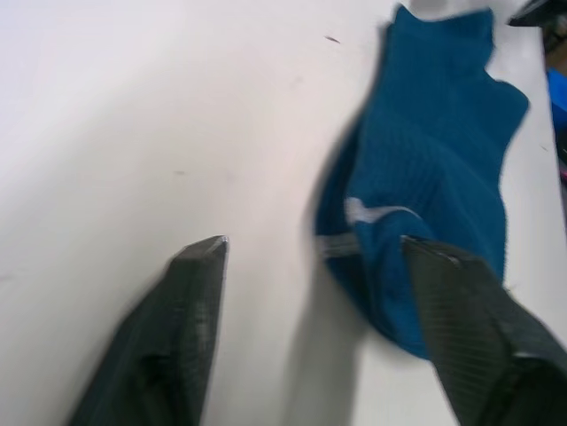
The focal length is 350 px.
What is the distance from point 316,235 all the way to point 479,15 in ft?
0.664

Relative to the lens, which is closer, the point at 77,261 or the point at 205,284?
the point at 205,284

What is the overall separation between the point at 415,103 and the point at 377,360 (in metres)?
0.114

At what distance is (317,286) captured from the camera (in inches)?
4.65

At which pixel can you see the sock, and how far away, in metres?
[424, 177], 0.127 metres

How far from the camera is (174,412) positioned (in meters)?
0.061

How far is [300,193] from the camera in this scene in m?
0.134

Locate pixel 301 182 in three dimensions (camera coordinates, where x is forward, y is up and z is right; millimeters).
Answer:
(136, 11, 7)

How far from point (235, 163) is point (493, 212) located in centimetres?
10.4

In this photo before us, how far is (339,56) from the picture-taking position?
0.188 meters

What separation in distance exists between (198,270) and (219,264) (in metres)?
0.012

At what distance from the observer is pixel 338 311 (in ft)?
0.383

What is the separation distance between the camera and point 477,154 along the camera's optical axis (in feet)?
0.548

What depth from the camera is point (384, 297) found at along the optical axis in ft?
0.318

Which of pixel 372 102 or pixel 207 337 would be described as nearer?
pixel 207 337

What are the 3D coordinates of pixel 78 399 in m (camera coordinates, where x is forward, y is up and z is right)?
(0.080, -0.043, -0.047)

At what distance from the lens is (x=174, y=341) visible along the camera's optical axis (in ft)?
0.189
